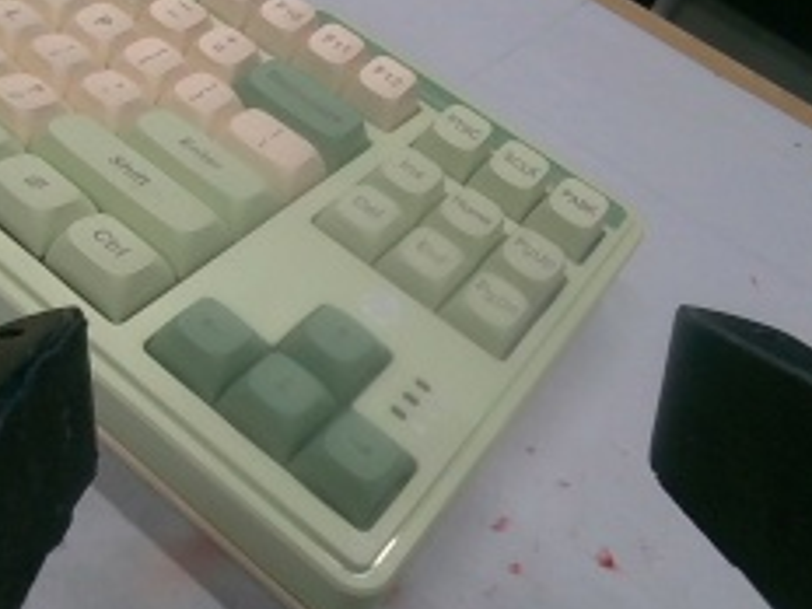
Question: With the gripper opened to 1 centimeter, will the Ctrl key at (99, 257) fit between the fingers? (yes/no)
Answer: No

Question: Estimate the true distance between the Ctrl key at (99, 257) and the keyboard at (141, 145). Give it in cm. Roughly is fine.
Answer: 4

